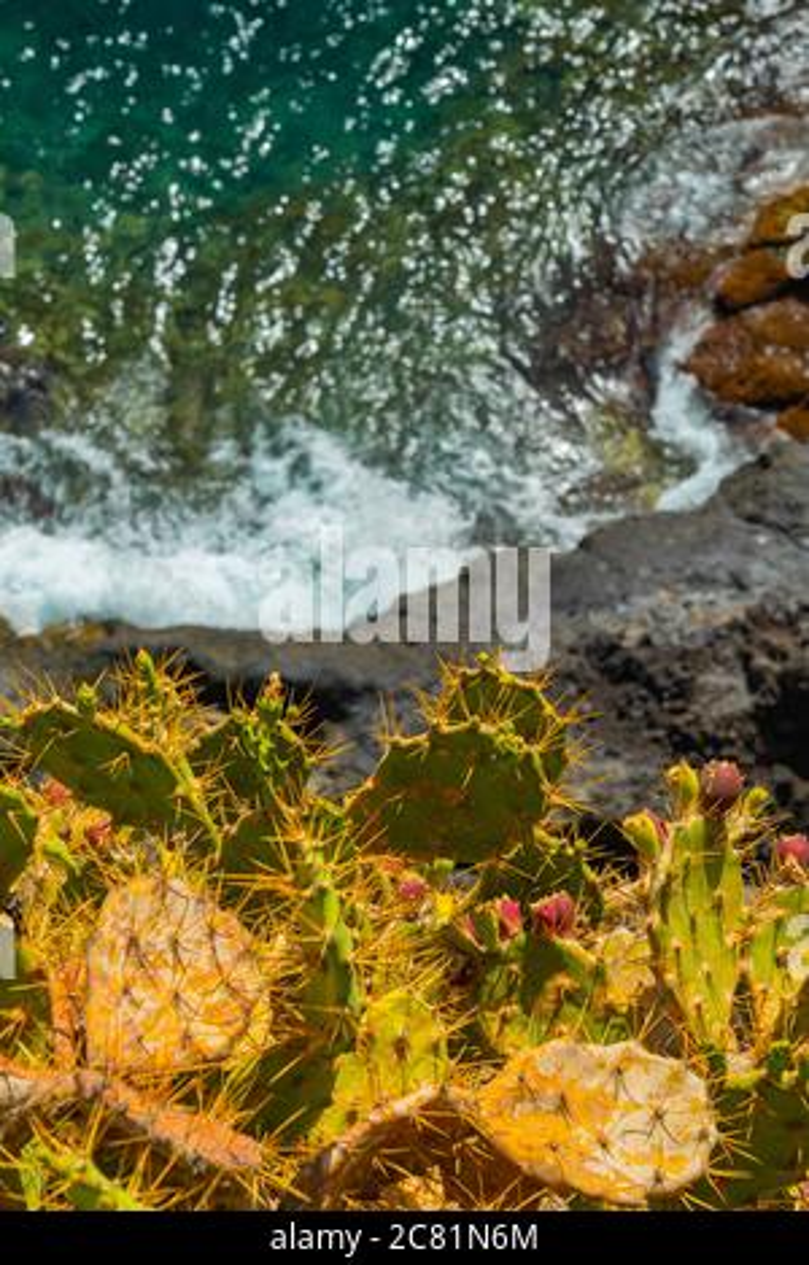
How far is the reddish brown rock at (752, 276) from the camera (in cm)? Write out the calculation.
Endpoints: (712, 303), (788, 275)
True span ≈ 29.5 cm
Span in the image = √((788 - 712)² + (303 - 275)²) = 81 px
Focal length ≈ 2120 px
Depth = focal length × true span / span in the image = 2120 × 29.5 / 81 = 772.1 cm
